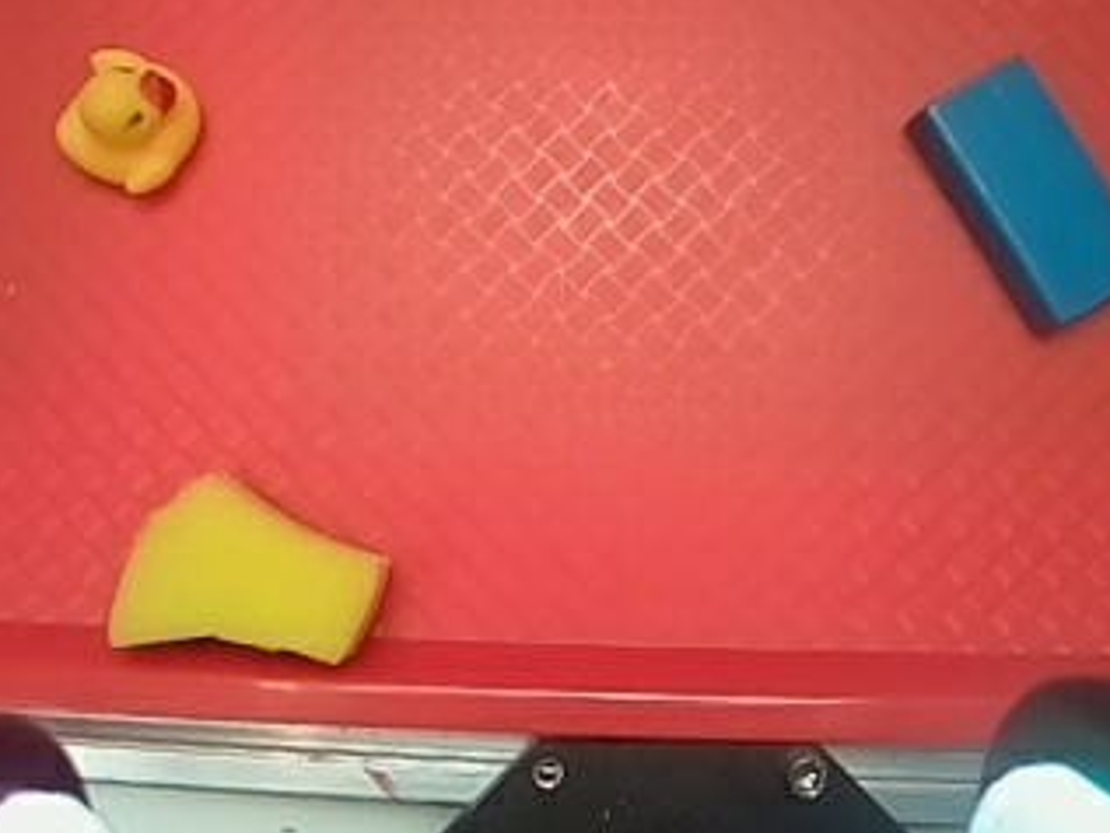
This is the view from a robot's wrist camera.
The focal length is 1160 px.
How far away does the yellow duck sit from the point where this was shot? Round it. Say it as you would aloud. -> twenty-seven centimetres
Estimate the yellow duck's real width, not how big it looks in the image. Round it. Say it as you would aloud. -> three centimetres
